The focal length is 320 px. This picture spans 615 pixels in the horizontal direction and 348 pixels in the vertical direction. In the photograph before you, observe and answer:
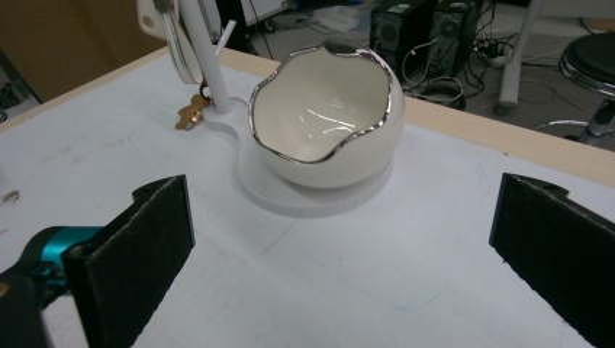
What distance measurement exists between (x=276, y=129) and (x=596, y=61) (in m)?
0.874

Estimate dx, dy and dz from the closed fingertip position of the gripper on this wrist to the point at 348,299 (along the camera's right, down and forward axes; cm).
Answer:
(2.1, 8.5, 11.7)

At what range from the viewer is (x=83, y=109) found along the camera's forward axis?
1.579ft

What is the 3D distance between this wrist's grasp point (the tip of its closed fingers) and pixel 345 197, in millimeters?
172

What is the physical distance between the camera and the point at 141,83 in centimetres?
52.3

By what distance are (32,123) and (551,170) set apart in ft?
2.191

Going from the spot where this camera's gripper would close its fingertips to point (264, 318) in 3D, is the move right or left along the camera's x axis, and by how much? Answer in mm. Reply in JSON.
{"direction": "left", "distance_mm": 39}

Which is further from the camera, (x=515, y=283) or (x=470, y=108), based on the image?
(x=470, y=108)

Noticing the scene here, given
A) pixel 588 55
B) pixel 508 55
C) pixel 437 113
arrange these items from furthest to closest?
pixel 508 55
pixel 588 55
pixel 437 113

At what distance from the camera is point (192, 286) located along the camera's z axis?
0.820 feet

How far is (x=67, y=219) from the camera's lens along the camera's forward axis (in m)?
0.318

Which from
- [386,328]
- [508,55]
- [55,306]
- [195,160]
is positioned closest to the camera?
[386,328]

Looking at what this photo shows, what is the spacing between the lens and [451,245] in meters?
0.251

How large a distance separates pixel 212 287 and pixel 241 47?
4.597 feet

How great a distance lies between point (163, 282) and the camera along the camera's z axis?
0.245 feet

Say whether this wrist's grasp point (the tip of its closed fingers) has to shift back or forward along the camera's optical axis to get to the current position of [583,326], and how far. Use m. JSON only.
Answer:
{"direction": "back", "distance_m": 0.044}

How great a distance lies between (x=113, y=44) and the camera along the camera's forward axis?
66.18 inches

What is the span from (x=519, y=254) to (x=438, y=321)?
15.5 cm

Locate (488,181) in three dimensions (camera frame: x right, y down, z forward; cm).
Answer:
(16.9, 0.8, 29.4)

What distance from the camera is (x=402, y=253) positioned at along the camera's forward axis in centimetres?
25.1

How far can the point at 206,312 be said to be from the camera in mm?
234

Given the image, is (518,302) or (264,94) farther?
(264,94)

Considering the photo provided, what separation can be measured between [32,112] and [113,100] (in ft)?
0.550

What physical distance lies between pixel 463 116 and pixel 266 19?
2336 millimetres

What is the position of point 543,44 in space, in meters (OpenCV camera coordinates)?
(1.336, -0.733, 1.771)

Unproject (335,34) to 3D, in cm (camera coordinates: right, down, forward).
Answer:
(20.1, -98.6, 222.2)
